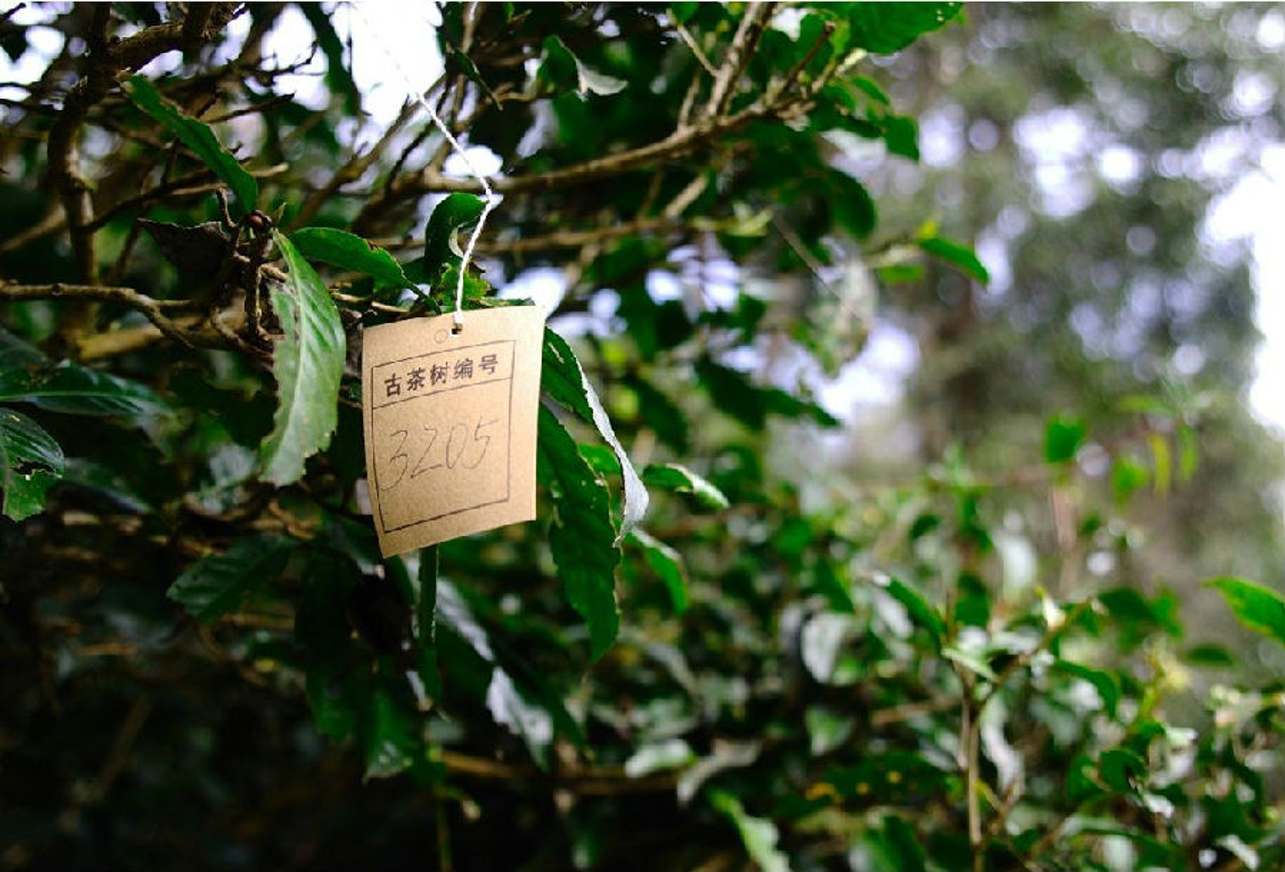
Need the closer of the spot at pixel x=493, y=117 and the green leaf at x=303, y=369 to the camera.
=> the green leaf at x=303, y=369
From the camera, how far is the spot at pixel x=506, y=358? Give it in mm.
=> 556 millimetres
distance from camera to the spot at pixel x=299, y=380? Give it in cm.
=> 51.7 centimetres
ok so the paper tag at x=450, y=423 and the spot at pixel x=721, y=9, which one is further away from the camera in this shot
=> the spot at pixel x=721, y=9
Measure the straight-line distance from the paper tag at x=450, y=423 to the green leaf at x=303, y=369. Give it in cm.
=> 6.2 centimetres
